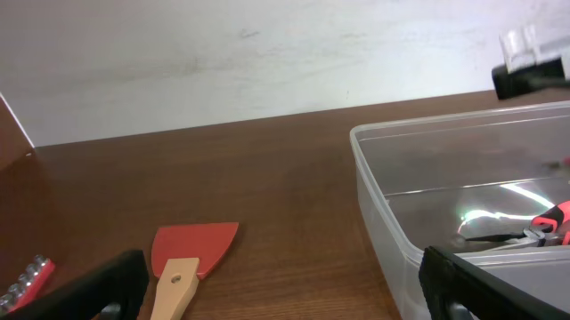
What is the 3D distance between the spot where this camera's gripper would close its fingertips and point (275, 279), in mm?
205

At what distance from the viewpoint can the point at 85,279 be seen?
0.070 meters

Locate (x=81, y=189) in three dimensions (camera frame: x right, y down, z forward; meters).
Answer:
(-0.331, 0.047, 0.464)

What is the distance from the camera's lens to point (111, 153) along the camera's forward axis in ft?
1.852

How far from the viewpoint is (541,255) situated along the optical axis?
17.6 centimetres

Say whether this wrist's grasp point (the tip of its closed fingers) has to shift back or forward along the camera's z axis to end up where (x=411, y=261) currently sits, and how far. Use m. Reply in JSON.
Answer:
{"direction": "forward", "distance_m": 0.090}

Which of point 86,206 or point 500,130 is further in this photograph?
point 86,206

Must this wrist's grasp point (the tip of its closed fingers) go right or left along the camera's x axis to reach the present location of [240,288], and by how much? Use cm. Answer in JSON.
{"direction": "left", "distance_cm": 4.3}

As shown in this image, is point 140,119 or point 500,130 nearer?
point 500,130

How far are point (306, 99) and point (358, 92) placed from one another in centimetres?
10.8

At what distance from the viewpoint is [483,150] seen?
335mm

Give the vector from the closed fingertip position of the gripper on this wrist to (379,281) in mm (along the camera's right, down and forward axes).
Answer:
(88, 79, 173)

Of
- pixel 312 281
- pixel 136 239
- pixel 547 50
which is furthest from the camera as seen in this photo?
pixel 136 239

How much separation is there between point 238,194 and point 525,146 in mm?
358

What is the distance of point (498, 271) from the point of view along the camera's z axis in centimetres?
18.2

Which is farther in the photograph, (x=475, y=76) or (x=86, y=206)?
(x=475, y=76)

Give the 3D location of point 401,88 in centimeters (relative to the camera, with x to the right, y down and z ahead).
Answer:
(24.0, -15.2, 60.1)

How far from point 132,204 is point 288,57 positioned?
1.236ft

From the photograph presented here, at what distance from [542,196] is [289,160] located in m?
0.326

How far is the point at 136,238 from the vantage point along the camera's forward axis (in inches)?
13.94

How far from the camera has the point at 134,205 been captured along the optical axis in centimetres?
41.2

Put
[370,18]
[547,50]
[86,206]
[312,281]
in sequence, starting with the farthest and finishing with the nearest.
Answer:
[370,18]
[86,206]
[312,281]
[547,50]

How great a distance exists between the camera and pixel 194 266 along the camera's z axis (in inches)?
11.27

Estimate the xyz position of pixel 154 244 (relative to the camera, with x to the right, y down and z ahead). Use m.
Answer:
(-0.148, 0.094, 0.323)

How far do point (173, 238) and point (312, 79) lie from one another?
403mm

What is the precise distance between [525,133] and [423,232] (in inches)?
6.41

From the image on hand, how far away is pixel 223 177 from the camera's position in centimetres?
44.7
